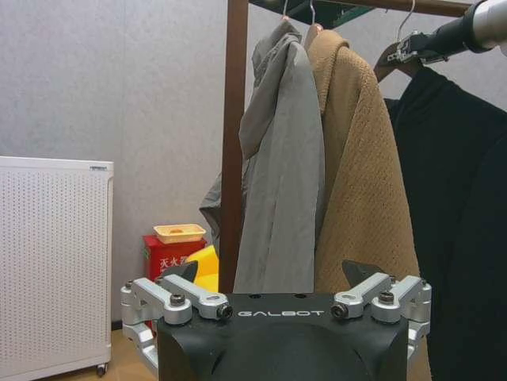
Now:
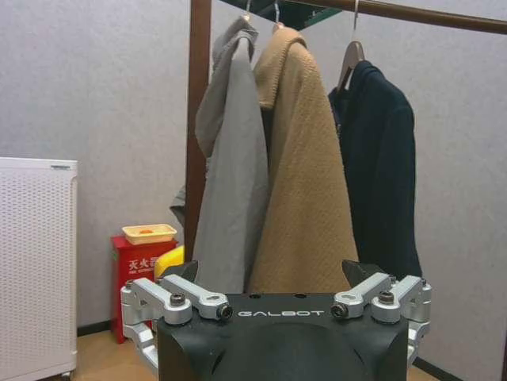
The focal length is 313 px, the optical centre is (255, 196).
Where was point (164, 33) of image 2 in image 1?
[195, 37]
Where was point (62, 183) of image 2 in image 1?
[100, 183]
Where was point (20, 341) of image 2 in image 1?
[61, 333]
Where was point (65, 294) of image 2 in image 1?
[101, 289]
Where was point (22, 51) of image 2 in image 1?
[65, 58]
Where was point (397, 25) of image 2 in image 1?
[433, 22]
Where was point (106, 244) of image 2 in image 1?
[139, 242]
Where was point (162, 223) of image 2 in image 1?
[191, 223]
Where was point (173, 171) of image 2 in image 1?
[202, 172]
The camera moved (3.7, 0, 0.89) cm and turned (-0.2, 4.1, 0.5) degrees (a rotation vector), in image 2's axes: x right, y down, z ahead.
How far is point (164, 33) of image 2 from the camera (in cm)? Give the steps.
In image 1: (195, 37)
Lens distortion: small
Without the rotation = (195, 37) rotated by (0.2, -4.1, -0.5) degrees = (170, 34)
Parallax in x = 170 - 164 = 6 px, too small to triangulate
Estimated depth ~ 193.7 cm
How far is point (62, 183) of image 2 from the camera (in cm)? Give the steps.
In image 1: (100, 183)
Lens distortion: small
Without the rotation = (100, 183) rotated by (0.2, -4.1, -0.5) degrees = (71, 183)
Parallax in x = 71 - 62 = 9 px, too small to triangulate
Estimated depth ~ 142.4 cm
